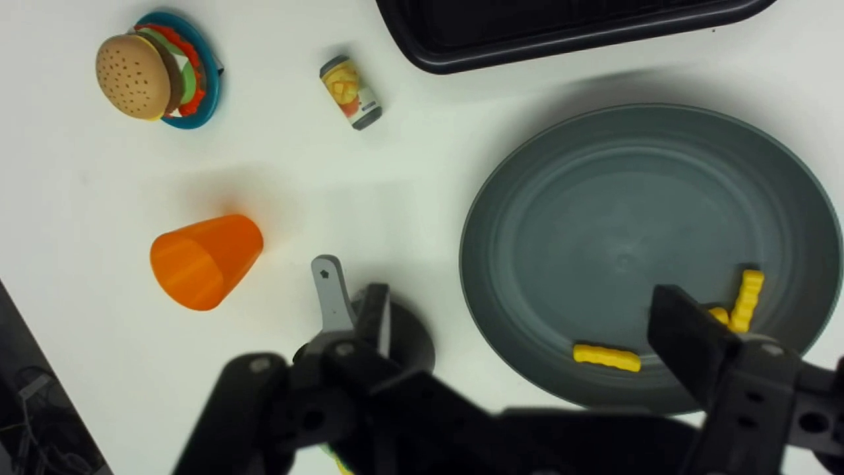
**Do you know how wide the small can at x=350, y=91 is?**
0.026 m

